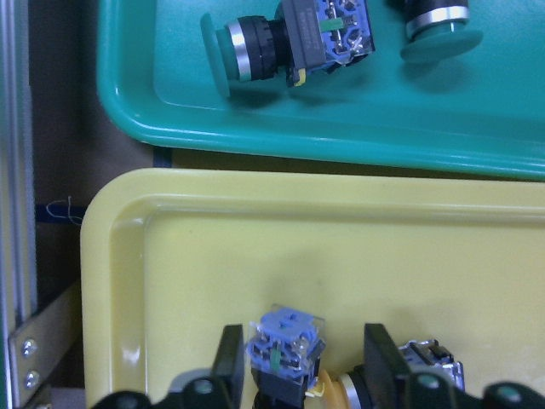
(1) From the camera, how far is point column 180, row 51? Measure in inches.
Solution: 8.2 in.
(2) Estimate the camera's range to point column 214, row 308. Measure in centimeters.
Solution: 23.1 cm.
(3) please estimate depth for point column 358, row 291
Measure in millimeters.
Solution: 235 mm.
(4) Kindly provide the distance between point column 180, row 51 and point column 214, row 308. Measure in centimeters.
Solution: 14.4 cm.
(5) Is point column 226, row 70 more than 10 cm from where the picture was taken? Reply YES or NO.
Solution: YES.
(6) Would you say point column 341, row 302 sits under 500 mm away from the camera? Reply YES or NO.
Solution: YES.
